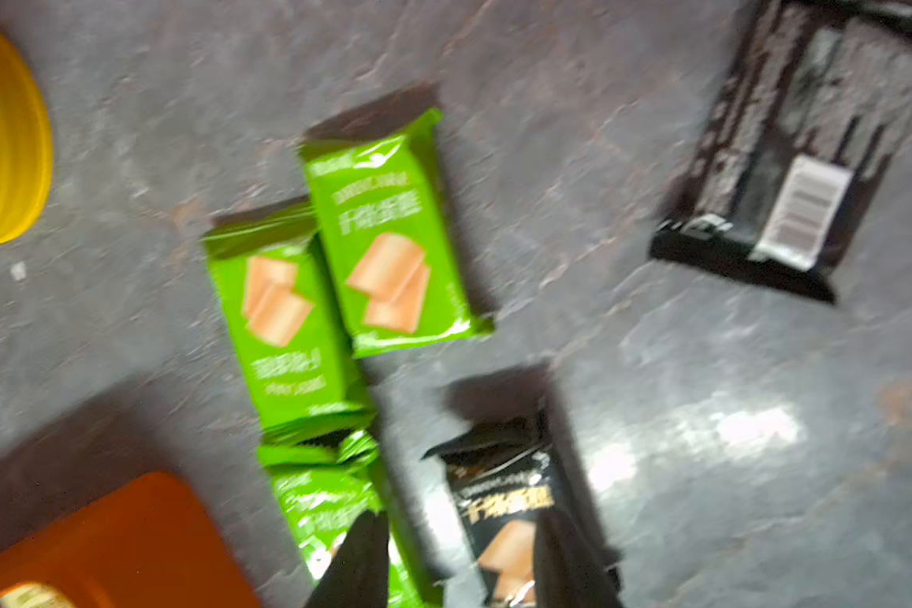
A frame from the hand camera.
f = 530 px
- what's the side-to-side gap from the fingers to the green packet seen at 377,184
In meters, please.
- Maybe 0.027m to the left.
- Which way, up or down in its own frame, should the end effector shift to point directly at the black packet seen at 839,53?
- Go up.
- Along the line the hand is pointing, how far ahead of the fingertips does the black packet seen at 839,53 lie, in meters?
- Around 0.083m forward.
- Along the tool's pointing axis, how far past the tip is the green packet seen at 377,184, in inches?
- It's 4.0in.
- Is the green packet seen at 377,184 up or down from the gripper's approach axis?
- You'd move up.
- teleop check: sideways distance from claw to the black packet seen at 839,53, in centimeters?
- 9.9cm to the right, more or less.
